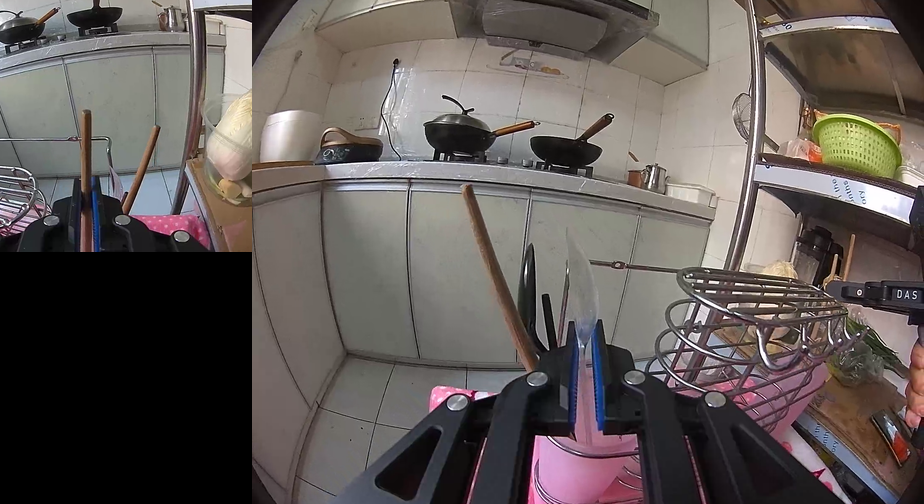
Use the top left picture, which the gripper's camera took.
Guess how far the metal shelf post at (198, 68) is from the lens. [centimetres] 37.1 centimetres
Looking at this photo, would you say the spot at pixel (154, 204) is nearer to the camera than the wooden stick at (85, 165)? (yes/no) No
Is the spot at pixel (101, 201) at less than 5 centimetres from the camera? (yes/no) No
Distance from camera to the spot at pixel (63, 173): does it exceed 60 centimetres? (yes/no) Yes
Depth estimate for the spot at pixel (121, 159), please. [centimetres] 105.6 centimetres
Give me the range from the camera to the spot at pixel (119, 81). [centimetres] 84.3 centimetres
